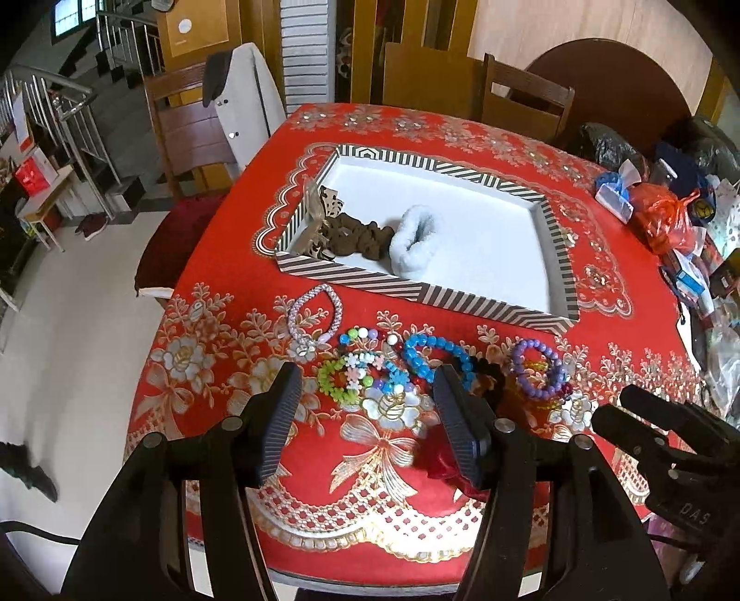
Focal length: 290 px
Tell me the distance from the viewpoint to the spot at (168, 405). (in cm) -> 21.1 centimetres
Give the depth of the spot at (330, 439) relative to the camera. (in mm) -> 214 millimetres
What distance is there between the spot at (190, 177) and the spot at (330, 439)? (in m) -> 1.984 metres
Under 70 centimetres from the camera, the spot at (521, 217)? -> Yes
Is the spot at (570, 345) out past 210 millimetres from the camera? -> Yes
